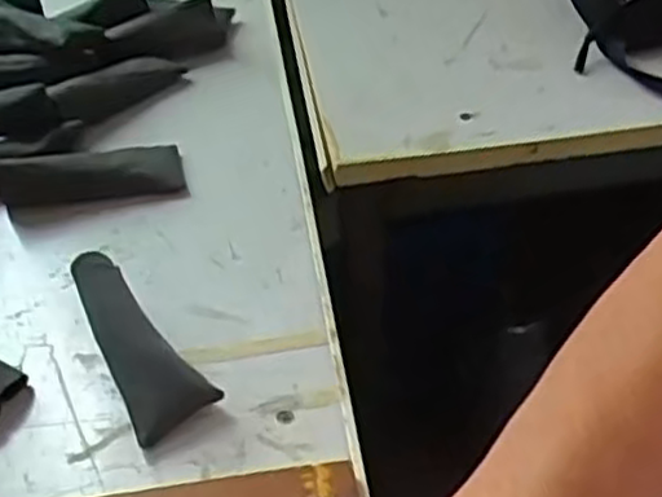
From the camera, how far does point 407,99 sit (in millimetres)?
622

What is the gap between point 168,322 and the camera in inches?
18.30

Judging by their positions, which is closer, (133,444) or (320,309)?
(133,444)

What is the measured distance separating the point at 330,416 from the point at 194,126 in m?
0.247

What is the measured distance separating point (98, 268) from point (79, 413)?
7.3 cm

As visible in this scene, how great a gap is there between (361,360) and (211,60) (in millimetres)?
375

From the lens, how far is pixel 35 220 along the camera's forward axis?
53.3 cm

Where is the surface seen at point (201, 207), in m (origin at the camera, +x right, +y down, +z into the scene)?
(-0.076, -0.024, 0.531)

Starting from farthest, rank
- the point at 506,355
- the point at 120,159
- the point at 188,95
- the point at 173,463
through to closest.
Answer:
the point at 506,355 > the point at 188,95 > the point at 120,159 > the point at 173,463

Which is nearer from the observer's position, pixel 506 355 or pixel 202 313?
pixel 202 313

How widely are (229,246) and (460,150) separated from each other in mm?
160

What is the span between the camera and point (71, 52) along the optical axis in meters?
0.593

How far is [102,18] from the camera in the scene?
62.6 centimetres

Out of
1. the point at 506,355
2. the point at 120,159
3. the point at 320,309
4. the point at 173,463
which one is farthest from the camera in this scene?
the point at 506,355

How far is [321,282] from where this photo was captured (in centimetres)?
48.4

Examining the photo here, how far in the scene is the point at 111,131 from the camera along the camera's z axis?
0.568m

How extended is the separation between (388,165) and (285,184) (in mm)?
65

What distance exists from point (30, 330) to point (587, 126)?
1.162ft

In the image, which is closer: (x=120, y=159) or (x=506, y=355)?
(x=120, y=159)

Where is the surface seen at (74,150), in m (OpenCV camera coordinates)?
(-0.153, -0.058, 0.538)

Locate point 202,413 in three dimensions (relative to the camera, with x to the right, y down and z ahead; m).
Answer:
(-0.060, 0.076, 0.418)

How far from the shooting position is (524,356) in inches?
38.36

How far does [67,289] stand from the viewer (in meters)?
0.488
